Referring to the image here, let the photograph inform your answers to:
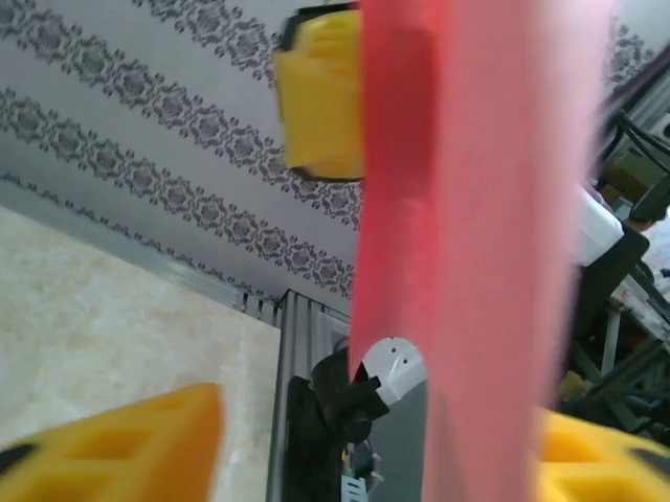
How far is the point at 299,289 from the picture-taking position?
2.530 feet

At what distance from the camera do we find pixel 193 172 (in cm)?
64.9

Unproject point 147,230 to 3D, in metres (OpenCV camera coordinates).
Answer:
(-0.308, -0.041, 0.697)

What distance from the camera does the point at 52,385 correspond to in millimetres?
410

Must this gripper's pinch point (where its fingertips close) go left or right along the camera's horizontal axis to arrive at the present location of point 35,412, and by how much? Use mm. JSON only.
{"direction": "left", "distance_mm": 276}

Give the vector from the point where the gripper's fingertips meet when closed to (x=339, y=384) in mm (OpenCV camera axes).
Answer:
(11, 105, 347)

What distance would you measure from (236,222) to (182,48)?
0.269 meters

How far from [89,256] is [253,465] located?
0.358 m

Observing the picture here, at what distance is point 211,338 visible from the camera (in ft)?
1.899

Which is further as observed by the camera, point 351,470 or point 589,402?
point 589,402

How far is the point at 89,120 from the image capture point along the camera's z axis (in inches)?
23.81

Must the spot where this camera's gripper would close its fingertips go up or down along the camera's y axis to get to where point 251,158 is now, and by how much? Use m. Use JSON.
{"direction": "up", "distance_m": 0.184}

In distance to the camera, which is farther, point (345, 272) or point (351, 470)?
point (345, 272)

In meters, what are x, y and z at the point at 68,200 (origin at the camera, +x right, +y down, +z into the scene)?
(-0.423, -0.089, 0.665)

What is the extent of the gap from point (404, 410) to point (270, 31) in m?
0.606

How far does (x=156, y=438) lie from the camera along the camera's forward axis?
0.069 m

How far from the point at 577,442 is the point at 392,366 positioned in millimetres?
382

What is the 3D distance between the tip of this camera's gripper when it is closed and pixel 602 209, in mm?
406

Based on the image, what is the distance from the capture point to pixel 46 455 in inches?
2.39

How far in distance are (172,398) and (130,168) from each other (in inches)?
25.57

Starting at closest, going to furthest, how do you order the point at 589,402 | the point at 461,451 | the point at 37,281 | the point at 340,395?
1. the point at 461,451
2. the point at 340,395
3. the point at 37,281
4. the point at 589,402

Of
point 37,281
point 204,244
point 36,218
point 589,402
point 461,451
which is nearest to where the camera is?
point 461,451

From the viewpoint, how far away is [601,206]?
0.402 meters

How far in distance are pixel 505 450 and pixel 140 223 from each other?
2.365 feet

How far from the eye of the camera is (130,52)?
560mm

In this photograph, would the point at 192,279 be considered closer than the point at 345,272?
Yes

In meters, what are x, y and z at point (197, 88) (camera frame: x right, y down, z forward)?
(-0.188, -0.238, 0.587)
